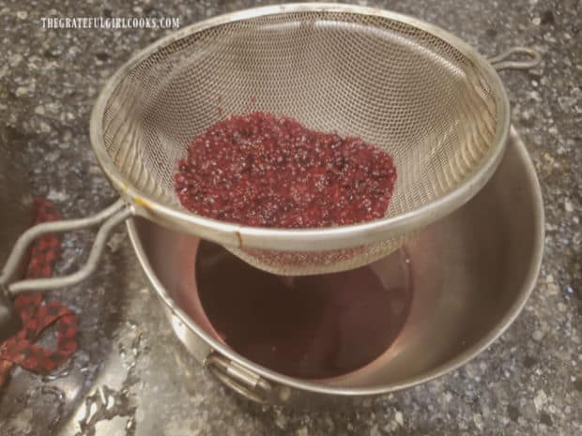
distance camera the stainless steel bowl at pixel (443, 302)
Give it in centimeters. 46.3
